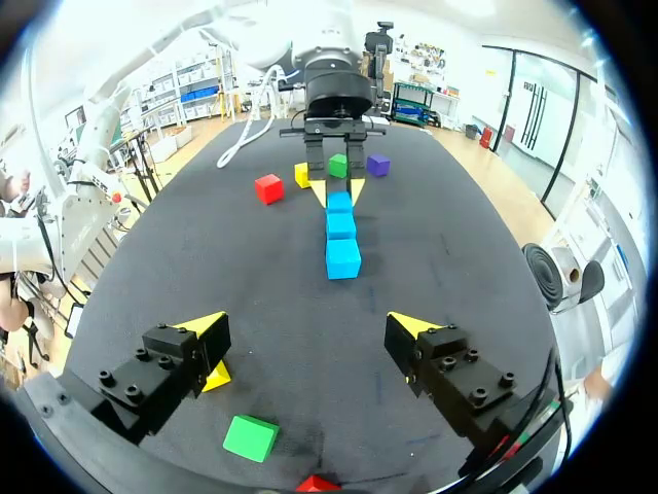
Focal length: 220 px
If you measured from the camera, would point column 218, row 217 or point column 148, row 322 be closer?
I'd say point column 148, row 322.
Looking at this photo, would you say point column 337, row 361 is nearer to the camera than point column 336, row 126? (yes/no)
Yes.
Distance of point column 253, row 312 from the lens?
It's 7.7 inches away.
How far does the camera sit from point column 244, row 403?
It's 5.3 inches away.
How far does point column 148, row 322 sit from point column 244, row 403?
Close to 5.4 inches.
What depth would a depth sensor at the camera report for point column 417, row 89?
118.3 inches.
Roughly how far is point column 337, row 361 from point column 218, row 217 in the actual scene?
Estimated: 9.6 inches.
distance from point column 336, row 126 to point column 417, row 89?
Around 168.8 inches.
